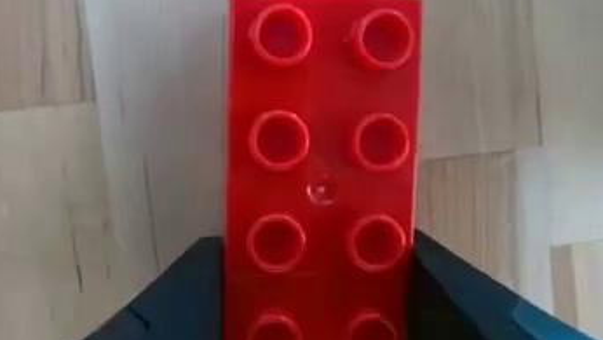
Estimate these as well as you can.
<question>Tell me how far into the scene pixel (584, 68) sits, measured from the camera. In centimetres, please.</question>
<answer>11.6 centimetres.</answer>
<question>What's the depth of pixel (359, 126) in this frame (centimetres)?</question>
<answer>8.9 centimetres.</answer>
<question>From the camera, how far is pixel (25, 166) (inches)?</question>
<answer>3.9 inches.</answer>
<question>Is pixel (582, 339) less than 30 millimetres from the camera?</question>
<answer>No.</answer>
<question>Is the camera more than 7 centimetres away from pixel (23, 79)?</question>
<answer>Yes.</answer>
